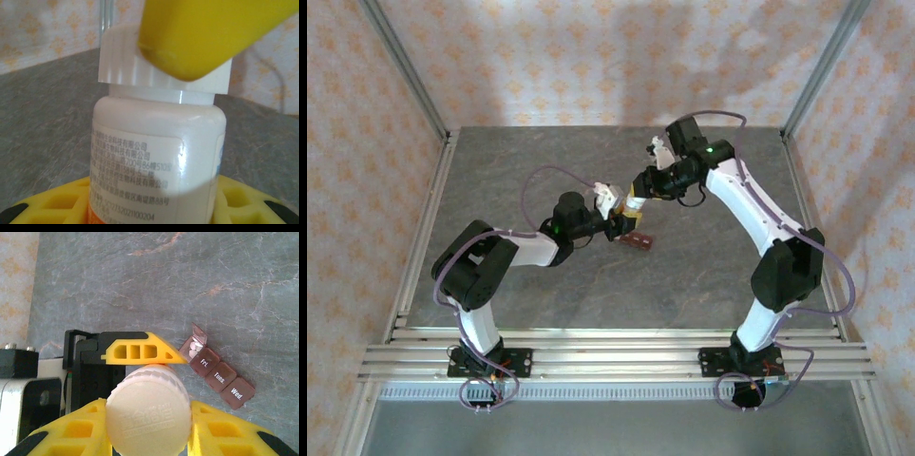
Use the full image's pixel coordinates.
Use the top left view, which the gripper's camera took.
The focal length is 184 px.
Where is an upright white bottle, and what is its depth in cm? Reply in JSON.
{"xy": [158, 158], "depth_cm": 4.8}
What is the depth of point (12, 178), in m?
0.231
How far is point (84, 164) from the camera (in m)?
0.267
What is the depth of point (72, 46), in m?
0.596
